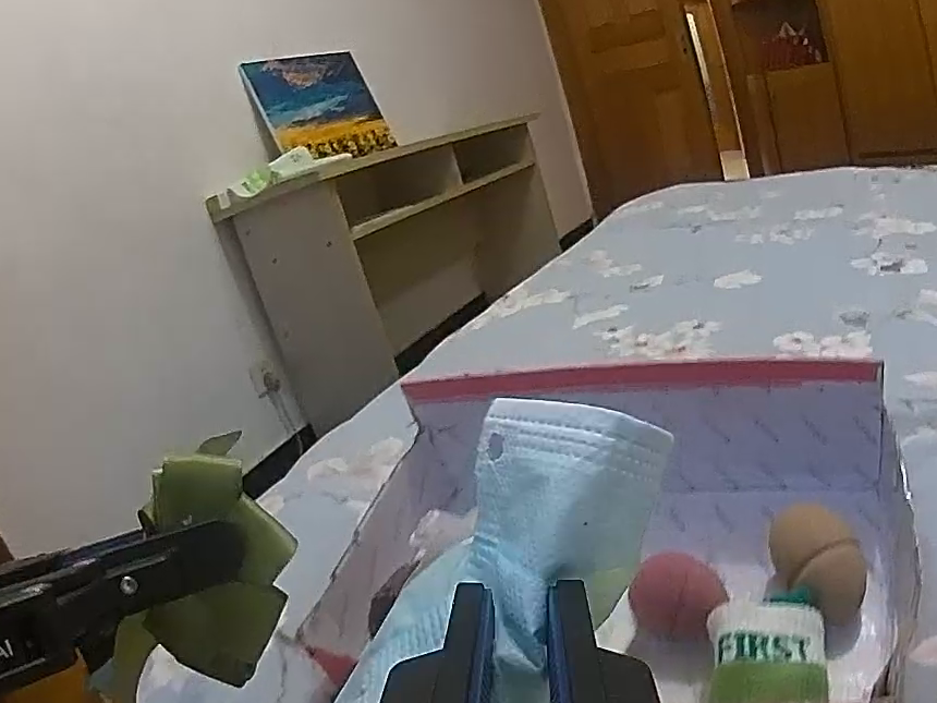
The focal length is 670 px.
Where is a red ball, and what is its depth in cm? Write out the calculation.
Position in the image: (676, 590)
Edges: (653, 635), (697, 558)
Apparent size = sqrt((697 - 653)^2 + (635 - 558)^2) = 89 px
Physical size ≈ 4.0 cm
Distance = focal length * physical size / apparent size = 670 * 4.0 / 89 = 30.1 cm
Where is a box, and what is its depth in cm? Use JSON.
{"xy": [637, 374], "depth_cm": 34.0}
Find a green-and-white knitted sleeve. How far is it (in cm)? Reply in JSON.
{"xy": [774, 657], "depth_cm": 23.6}
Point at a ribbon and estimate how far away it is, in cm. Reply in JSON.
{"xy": [219, 581], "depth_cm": 18.1}
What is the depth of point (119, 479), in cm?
129.9
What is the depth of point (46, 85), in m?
1.050
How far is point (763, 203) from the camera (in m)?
1.070
